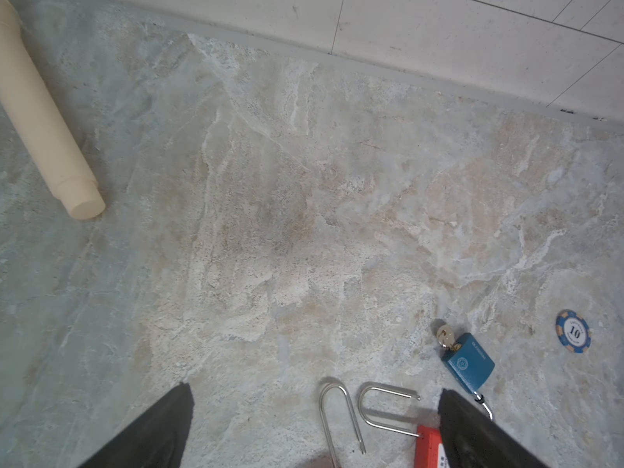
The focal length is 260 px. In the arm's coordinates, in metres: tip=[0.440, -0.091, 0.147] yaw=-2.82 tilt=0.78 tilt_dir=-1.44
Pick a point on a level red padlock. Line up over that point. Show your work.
Level red padlock: at (429, 449)
Going straight down, the gripper lands at: (282, 361)
Offset right in the picture ≈ 0.117 m
Offset up in the picture ≈ -0.063 m
Picture right, in the arm's axes = (cos(yaw), sin(yaw)) = (cos(-2.82), sin(-2.82)) = (-0.949, -0.316)
Picture up, in the arm's axes = (-sin(yaw), cos(yaw)) = (0.316, -0.949)
Move = offset right * picture right + offset up * picture up = 0.117 * (-0.949, -0.316) + (-0.063) * (0.316, -0.949) = (-0.131, 0.023) m
New position = tip + move = (0.440, -0.091) + (-0.131, 0.023) = (0.309, -0.068) m
Distance to move = sqrt((-0.131)^2 + 0.023^2) = 0.133 m
Lined up before moving (within 0.02 m)? 0.133 >= 0.02, so no
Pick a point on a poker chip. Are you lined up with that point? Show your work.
Poker chip: at (573, 330)
Going straight down, the gripper lands at: (282, 361)
Offset right in the picture ≈ 0.308 m
Offset up in the picture ≈ 0.021 m
Picture right, in the arm's axes = (cos(yaw), sin(yaw)) = (cos(-2.82), sin(-2.82)) = (-0.949, -0.316)
Picture up, in the arm's axes = (-sin(yaw), cos(yaw)) = (0.316, -0.949)
Move = offset right * picture right + offset up * picture up = 0.308 * (-0.949, -0.316) + 0.021 * (0.316, -0.949) = (-0.286, -0.117) m
New position = tip + move = (0.440, -0.091) + (-0.286, -0.117) = (0.154, -0.208) m
Distance to move = sqrt((-0.286)^2 + (-0.117)^2) = 0.309 m
Lined up (within 0.02 m)? 0.309 >= 0.02, so no
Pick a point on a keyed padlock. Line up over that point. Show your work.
Keyed padlock: at (466, 359)
Going straight down, the gripper lands at: (282, 361)
Offset right in the picture ≈ 0.166 m
Offset up in the picture ≈ -0.003 m
Picture right, in the arm's axes = (cos(yaw), sin(yaw)) = (cos(-2.82), sin(-2.82)) = (-0.949, -0.316)
Picture up, in the arm's axes = (-sin(yaw), cos(yaw)) = (0.316, -0.949)
Move = offset right * picture right + offset up * picture up = 0.166 * (-0.949, -0.316) + (-0.003) * (0.316, -0.949) = (-0.158, -0.050) m
New position = tip + move = (0.440, -0.091) + (-0.158, -0.050) = (0.282, -0.141) m
Distance to move = sqrt((-0.158)^2 + (-0.050)^2) = 0.166 m
Lined up before moving (within 0.02 m)? 0.166 >= 0.02, so no
